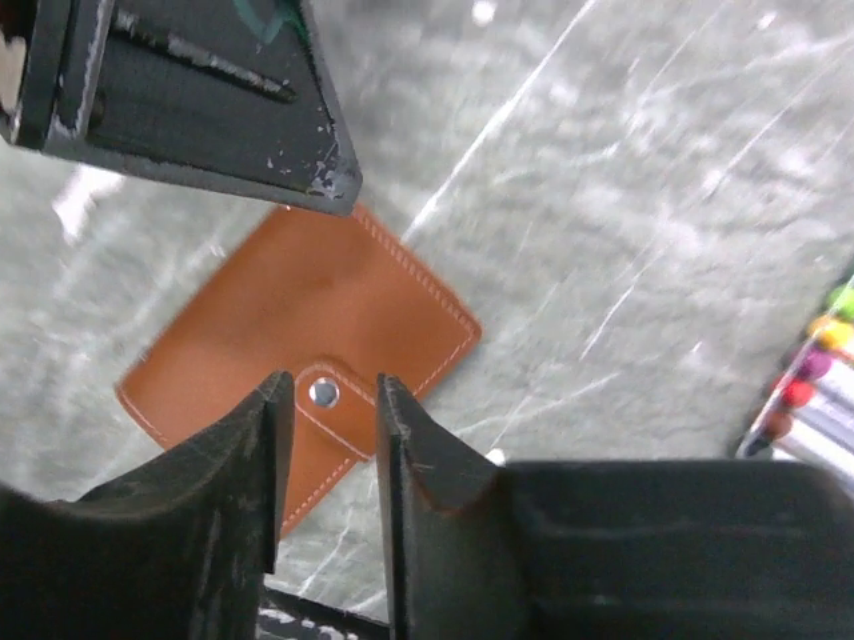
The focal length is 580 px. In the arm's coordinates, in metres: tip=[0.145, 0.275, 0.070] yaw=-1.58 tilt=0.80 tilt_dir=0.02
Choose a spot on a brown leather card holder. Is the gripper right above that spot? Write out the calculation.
Brown leather card holder: at (307, 320)
Going straight down, the gripper lands at: (343, 364)
Gap right in the image ≈ -0.012 m
Gap up in the image ≈ 0.015 m
Image right, in the arm's axes = (cos(yaw), sin(yaw)) = (cos(-1.58), sin(-1.58)) = (-0.009, -1.000)
Image up, in the arm's axes = (-sin(yaw), cos(yaw)) = (1.000, -0.009)
Move = gap right × image right + gap up × image up = -0.012 × (-0.009, -1.000) + 0.015 × (1.000, -0.009) = (0.015, 0.012) m
New position = tip + move = (0.145, 0.275) + (0.015, 0.012) = (0.160, 0.287) m
Length of the move = √(0.015² + 0.012²) = 0.019 m
Lined up (within 0.02 m)? 0.019 < 0.02, so yes
